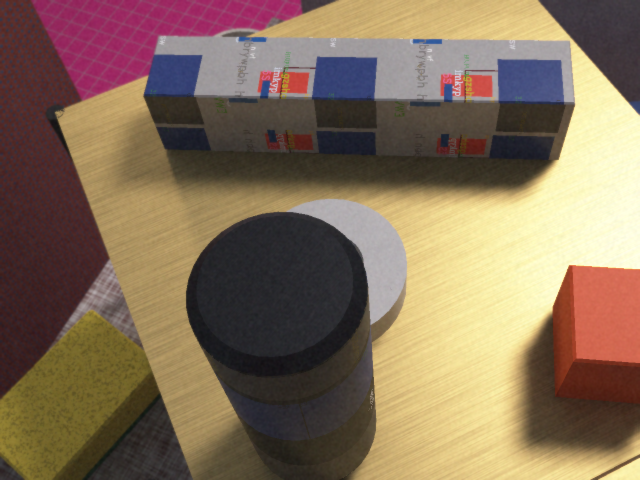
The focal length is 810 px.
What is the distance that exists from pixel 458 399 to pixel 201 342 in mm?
156

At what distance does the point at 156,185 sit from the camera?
16.37 inches

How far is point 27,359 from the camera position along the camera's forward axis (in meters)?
1.208

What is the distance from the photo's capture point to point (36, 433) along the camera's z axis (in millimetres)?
534

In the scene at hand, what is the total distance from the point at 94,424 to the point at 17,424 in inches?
2.07

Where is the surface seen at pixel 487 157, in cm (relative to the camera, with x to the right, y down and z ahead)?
(8.4, -4.1, 40.7)

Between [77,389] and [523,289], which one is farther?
[77,389]

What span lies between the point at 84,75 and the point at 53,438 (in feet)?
5.022

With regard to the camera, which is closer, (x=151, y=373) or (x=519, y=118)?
(x=519, y=118)

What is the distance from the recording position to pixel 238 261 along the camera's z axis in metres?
0.235

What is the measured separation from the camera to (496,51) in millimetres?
385

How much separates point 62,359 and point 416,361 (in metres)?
0.301

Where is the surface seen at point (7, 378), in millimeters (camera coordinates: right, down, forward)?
(-455, 202, 1178)

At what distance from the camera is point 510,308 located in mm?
366

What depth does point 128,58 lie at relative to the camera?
1935 mm

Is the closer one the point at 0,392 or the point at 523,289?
the point at 523,289

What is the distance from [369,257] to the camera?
1.192ft
